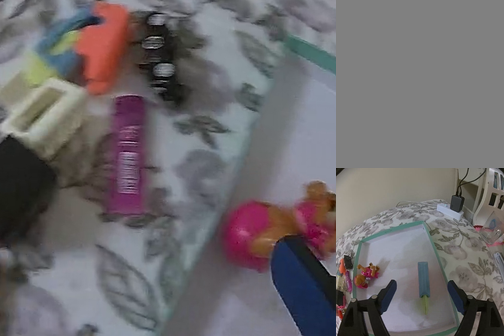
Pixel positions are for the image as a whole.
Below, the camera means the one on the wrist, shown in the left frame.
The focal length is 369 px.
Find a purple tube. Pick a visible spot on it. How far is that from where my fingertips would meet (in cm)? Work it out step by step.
Where the fingertips would meet: at (122, 231), depth: about 13.1 cm
Purple tube: at (127, 152), depth: about 22.9 cm
Ahead = object depth - fingertip depth = 22.9 - 13.1 = 9.8 cm
Right of the fingertips: about 0.3 cm
Down from the fingertips: about -2.4 cm
Straight-line distance = sqrt(ahead^2 + right^2 + down^2) = sqrt(9.8^2 + 0.3^2 + (-2.4)^2) = 10.1 cm
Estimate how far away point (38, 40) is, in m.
0.28
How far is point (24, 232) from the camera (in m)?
0.22
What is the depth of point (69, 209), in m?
0.22
